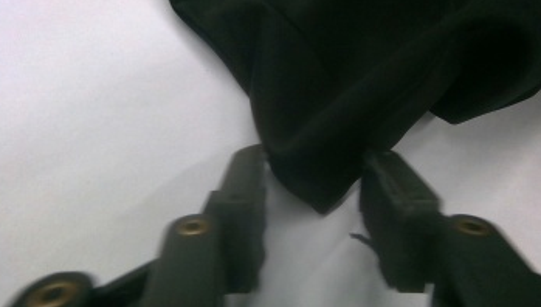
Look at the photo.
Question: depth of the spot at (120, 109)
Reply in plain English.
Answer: The z-distance from the camera to the spot at (120, 109) is 12.4 centimeters.

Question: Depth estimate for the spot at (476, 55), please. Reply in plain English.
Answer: The estimated depth of the spot at (476, 55) from the camera is 9.0 centimeters.

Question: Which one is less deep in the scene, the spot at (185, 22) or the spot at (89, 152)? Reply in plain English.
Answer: Of the spot at (185, 22) and the spot at (89, 152), the one in front from the camera's view is the spot at (89, 152).

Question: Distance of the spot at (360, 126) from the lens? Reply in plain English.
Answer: Seen from the camera, the spot at (360, 126) lies at a depth of 9.1 centimeters.

